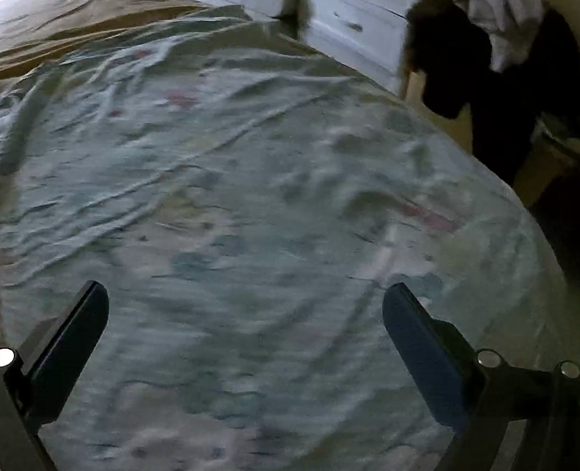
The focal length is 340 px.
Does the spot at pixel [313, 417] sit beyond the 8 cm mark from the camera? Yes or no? Yes
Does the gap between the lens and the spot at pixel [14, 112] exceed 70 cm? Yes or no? No
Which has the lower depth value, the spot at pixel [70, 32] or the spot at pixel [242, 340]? spot at pixel [242, 340]
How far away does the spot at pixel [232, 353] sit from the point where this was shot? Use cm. 18.8
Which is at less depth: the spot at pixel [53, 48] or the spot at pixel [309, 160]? spot at pixel [309, 160]
